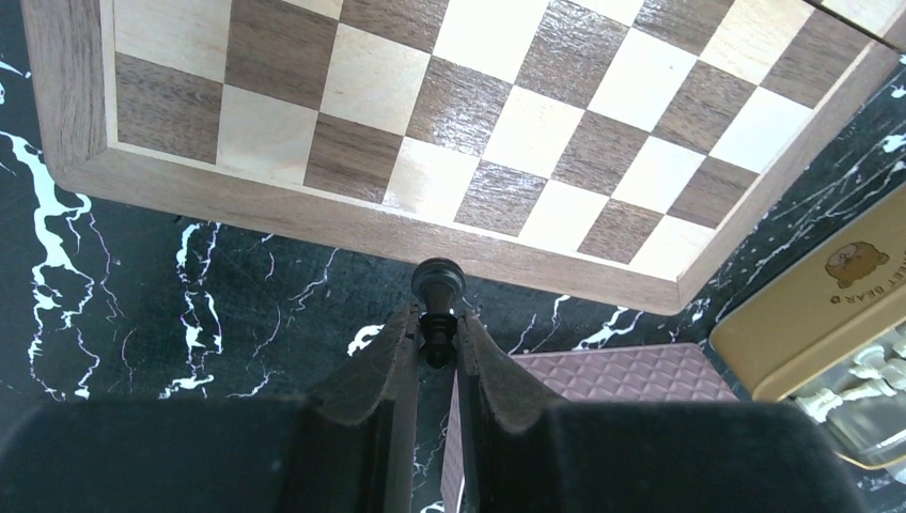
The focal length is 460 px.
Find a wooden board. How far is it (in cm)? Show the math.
Location: (558, 141)
Endpoints: (46, 156), (814, 156)
Span in pixels = 814 - 46 = 768 px
Physical span ≈ 29.8 cm
Distance from the camera = focal length * physical span / span in pixels = 460 * 29.8 / 768 = 17.8 cm
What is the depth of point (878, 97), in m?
0.21
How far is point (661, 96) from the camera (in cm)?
17.1
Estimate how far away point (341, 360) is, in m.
0.27
